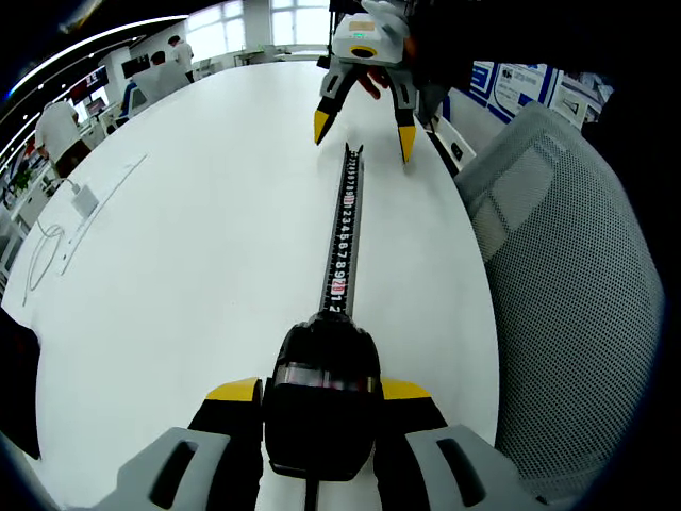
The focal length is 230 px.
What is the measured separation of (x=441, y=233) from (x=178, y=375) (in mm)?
284

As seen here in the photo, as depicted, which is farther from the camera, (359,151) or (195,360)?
(359,151)

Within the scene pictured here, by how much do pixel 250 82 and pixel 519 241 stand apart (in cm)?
93.8

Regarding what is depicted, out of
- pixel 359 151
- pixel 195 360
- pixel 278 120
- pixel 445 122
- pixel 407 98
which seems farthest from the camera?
pixel 445 122

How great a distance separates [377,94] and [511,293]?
319mm

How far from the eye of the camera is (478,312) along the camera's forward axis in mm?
178

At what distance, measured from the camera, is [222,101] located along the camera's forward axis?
462 mm

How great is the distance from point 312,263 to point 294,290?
1.15 inches

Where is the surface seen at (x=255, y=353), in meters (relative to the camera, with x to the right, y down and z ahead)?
(-0.053, 0.061, 0.151)

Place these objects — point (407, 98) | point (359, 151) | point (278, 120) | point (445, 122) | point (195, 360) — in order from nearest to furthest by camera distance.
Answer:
point (195, 360)
point (407, 98)
point (359, 151)
point (278, 120)
point (445, 122)

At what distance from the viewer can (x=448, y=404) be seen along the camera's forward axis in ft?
0.448

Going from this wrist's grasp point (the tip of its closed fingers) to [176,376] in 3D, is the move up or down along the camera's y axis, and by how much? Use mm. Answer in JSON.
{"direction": "down", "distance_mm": 24}

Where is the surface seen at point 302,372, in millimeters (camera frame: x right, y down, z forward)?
(-9, 36, 74)

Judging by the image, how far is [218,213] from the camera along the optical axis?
0.221 metres

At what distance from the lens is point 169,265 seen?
18.3 centimetres

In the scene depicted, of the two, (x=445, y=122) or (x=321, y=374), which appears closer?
(x=321, y=374)

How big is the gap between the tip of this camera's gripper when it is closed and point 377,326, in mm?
65

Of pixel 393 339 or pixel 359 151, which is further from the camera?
pixel 359 151

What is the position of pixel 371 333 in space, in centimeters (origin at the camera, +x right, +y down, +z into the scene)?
(3.3, 4.8, 16.5)

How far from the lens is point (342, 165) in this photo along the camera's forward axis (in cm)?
27.5

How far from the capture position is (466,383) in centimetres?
14.4

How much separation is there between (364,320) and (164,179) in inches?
13.41

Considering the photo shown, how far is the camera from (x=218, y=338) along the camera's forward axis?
15.4cm

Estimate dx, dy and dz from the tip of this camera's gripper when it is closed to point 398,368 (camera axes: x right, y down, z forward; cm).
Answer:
(4.9, 1.5, 3.6)

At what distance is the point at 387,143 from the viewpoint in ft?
1.067

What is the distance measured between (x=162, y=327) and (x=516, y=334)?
33.6 centimetres

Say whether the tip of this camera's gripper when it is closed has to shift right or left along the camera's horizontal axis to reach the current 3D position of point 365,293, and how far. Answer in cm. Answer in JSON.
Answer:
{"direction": "right", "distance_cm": 2.7}
